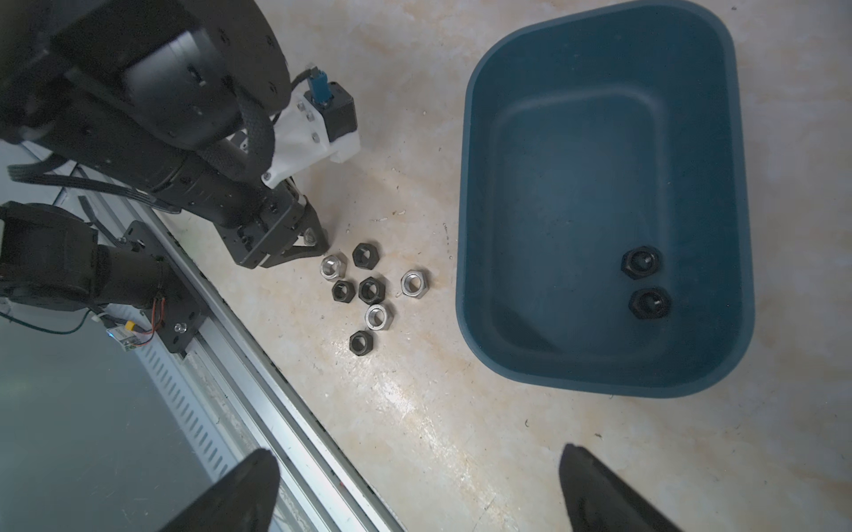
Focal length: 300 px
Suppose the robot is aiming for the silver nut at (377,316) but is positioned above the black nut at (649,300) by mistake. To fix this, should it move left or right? Left.
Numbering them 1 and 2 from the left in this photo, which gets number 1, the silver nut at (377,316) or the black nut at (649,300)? The silver nut.
